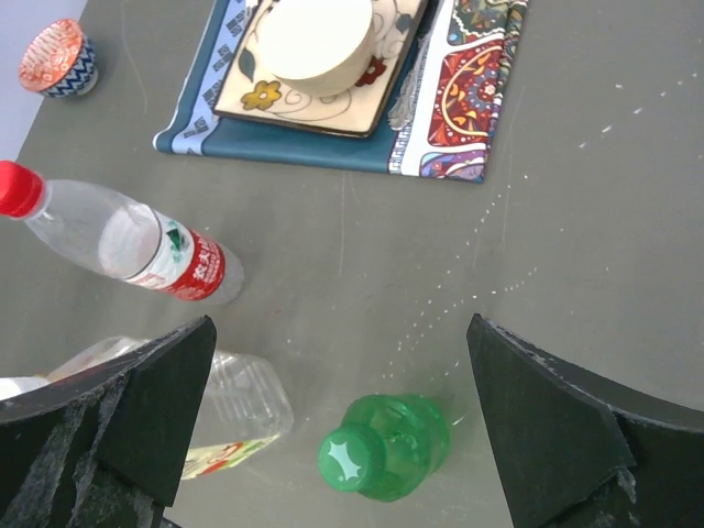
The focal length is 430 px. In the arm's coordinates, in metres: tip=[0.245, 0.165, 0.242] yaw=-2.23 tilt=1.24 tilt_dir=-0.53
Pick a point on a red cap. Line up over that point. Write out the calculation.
Red cap: pixel (20, 184)
Where the gripper would land: (443, 381)
Error right in the image ≈ -0.204 m
Error up in the image ≈ 0.099 m
Image right, in the arm's axes = (cos(yaw), sin(yaw)) = (cos(-2.23), sin(-2.23)) = (-0.612, -0.790)
Image up, in the arm's axes = (-sin(yaw), cos(yaw)) = (0.790, -0.612)
Move = error right × image right + error up × image up = -0.204 × (-0.612, -0.790) + 0.099 × (0.790, -0.612) = (0.203, 0.101) m
Goal = tip + move = (0.245, 0.165) + (0.203, 0.101) = (0.448, 0.266) m
Length of the move = √(0.203² + 0.101²) = 0.227 m
Lined up already (within 0.02 m)? 0.227 ≥ 0.02, so no
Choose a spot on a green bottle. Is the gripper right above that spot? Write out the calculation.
Green bottle: pixel (389, 442)
Where the gripper would land: (443, 381)
Error right in the image ≈ -0.012 m
Error up in the image ≈ -0.042 m
Image right, in the arm's axes = (cos(yaw), sin(yaw)) = (cos(-2.23), sin(-2.23)) = (-0.612, -0.790)
Image up, in the arm's axes = (-sin(yaw), cos(yaw)) = (0.790, -0.612)
Move = error right × image right + error up × image up = -0.012 × (-0.612, -0.790) + (-0.042) × (0.790, -0.612) = (-0.026, 0.035) m
Goal = tip + move = (0.245, 0.165) + (-0.026, 0.035) = (0.219, 0.200) m
Length of the move = √((-0.026)² + 0.035²) = 0.044 m
Lined up (within 0.02 m)? 0.044 ≥ 0.02, so no
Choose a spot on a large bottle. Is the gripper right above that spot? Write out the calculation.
Large bottle: pixel (113, 235)
Where the gripper would land: (443, 381)
Error right in the image ≈ -0.200 m
Error up in the image ≈ 0.092 m
Image right, in the arm's axes = (cos(yaw), sin(yaw)) = (cos(-2.23), sin(-2.23)) = (-0.612, -0.790)
Image up, in the arm's axes = (-sin(yaw), cos(yaw)) = (0.790, -0.612)
Move = error right × image right + error up × image up = -0.200 × (-0.612, -0.790) + 0.092 × (0.790, -0.612) = (0.195, 0.102) m
Goal = tip + move = (0.245, 0.165) + (0.195, 0.102) = (0.440, 0.267) m
Length of the move = √(0.195² + 0.102²) = 0.220 m
Lined up (within 0.02 m)? 0.220 ≥ 0.02, so no
